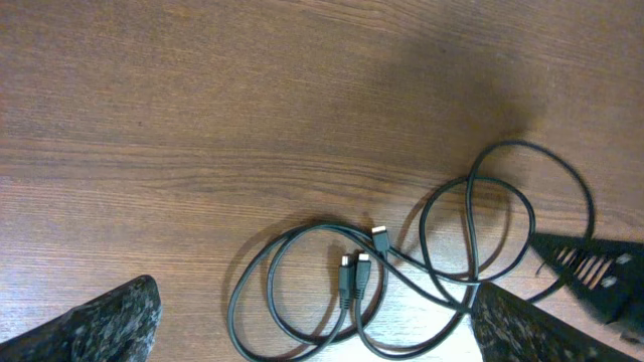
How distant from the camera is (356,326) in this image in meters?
0.320

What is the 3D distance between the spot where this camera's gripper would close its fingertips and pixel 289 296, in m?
0.228

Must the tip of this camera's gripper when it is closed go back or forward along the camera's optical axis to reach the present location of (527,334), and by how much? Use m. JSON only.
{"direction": "back", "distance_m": 0.021}

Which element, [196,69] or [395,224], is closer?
[196,69]

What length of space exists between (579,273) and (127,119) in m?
0.393

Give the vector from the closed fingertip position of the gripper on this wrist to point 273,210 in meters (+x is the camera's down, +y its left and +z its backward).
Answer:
(-0.007, 0.044, -0.204)

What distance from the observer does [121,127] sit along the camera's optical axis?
264mm

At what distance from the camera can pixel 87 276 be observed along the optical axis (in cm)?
26.5

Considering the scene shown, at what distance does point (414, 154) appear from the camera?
13.02 inches

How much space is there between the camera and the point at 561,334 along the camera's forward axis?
0.216 feet

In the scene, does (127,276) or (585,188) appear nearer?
(127,276)

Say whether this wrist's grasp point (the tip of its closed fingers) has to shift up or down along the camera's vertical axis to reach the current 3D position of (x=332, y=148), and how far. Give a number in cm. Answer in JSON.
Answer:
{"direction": "up", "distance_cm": 6.5}

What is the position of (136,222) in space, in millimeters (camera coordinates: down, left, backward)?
(34, 156, -272)

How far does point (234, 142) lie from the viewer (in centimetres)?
28.7

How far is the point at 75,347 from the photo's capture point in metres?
0.062

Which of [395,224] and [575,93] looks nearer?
[395,224]

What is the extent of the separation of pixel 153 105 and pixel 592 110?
1.561ft

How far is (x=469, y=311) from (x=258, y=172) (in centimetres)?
27.4

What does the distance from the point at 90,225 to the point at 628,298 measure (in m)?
0.418

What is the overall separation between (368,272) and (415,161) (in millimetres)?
120

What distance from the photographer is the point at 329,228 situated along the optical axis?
1.019 feet

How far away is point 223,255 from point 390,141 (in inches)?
7.53

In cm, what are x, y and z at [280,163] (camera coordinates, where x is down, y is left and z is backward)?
(-1.7, 3.9, -29.8)

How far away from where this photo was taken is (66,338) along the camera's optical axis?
0.199ft

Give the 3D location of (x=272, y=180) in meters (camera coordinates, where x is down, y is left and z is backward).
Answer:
(-0.001, 0.046, -0.297)
